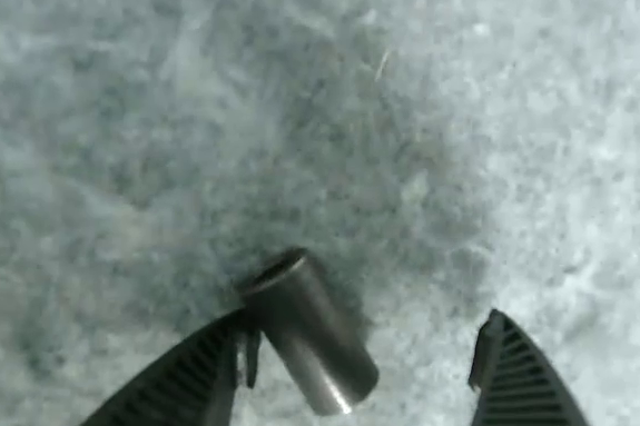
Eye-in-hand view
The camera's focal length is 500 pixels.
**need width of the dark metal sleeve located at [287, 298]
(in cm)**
1.6 centimeters

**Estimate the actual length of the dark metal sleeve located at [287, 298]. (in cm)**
3.4 centimeters

